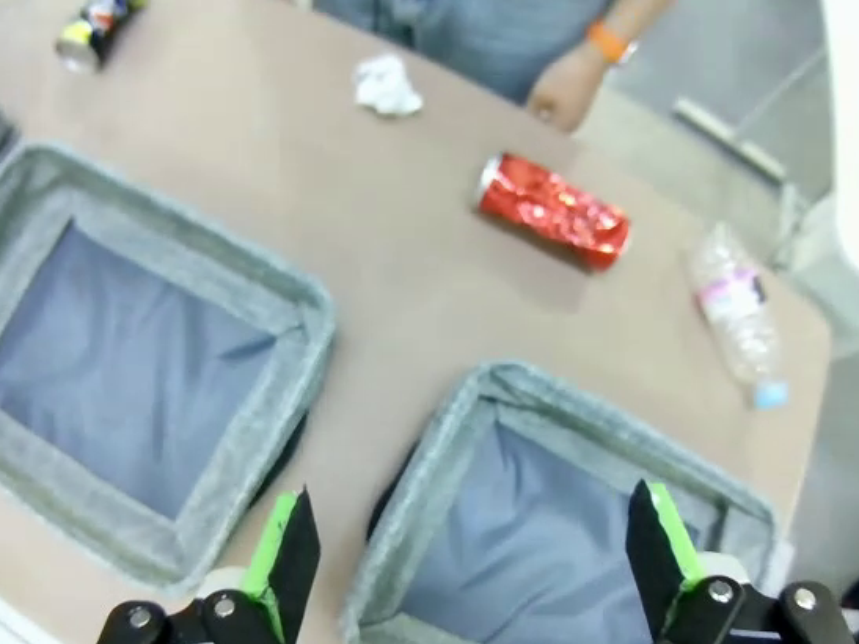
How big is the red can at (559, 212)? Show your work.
Actual size ≈ 12.8 cm
Edges: (482, 174), (625, 246)
Apparent size = sqrt((625 - 482)^2 + (246 - 174)^2) = 160 px
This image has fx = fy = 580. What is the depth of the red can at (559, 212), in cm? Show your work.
Distance = focal length * actual size / apparent size = 580 * 12.8 / 160 = 46.4 cm
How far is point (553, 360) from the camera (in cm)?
45.4
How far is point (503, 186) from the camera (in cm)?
43.1
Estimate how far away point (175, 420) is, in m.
0.39
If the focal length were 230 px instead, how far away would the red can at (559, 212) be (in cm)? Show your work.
Distance = focal length * actual size / apparent size = 230 * 12.8 / 160 = 18.4 cm
